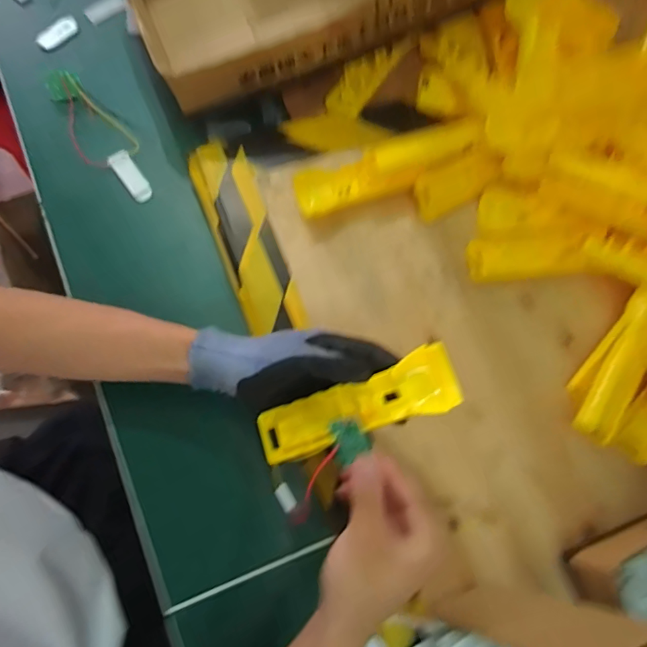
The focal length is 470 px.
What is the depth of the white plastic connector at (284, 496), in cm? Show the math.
Endpoints: (278, 484), (294, 511)
True size ~ 2.6 cm
Apparent size = sqrt((294 - 278)**2 + (511 - 484)**2) = 31 px
Depth = focal length * true size / apparent size = 470 * 2.6 / 31 = 39.4 cm
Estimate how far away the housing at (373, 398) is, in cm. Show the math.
Endpoints: (260, 437), (454, 373)
True size ~ 16.5 cm
Apparent size = sqrt((454 - 260)**2 + (437 - 373)**2) = 204 px
Depth = focal length * true size / apparent size = 470 * 16.5 / 204 = 38.0 cm
